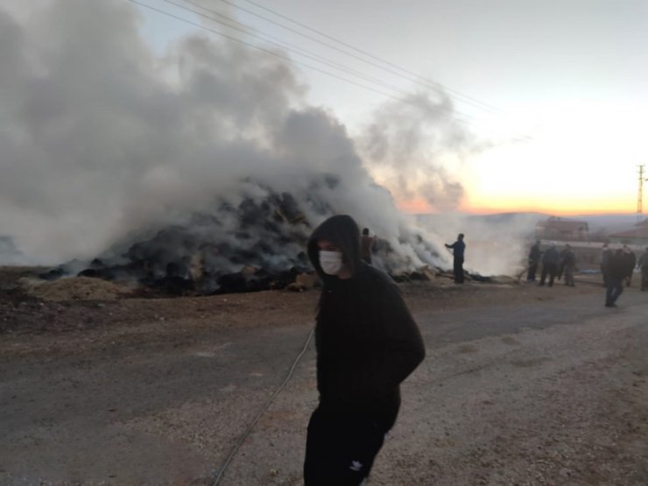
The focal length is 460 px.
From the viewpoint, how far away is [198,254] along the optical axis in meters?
11.9

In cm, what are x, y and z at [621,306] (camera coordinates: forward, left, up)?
(1164, -750, -159)

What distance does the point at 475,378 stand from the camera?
208 inches

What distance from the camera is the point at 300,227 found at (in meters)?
14.6

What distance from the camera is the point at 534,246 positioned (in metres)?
16.6

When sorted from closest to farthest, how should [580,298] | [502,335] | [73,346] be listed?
[73,346] < [502,335] < [580,298]

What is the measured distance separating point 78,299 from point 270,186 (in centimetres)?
828

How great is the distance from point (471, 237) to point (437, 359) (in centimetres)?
2373

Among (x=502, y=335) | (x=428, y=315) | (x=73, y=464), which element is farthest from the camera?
(x=428, y=315)

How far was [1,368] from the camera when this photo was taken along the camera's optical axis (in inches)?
194

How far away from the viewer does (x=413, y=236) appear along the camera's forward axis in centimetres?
1858

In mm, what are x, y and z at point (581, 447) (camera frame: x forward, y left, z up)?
(3660, -2045, -1618)

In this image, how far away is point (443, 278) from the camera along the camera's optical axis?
15.1 metres

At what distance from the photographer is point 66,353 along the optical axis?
5.54 metres

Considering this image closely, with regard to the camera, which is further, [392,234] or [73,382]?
[392,234]

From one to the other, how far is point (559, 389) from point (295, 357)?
304cm

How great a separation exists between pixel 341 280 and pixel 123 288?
9020 millimetres

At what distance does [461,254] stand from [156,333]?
1016 centimetres

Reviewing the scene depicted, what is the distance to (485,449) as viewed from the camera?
11.7ft

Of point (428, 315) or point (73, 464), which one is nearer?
point (73, 464)

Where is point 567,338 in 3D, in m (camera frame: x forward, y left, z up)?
(7.57, -4.00, -1.57)

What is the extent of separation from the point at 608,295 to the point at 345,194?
9138 millimetres

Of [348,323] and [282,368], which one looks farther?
[282,368]
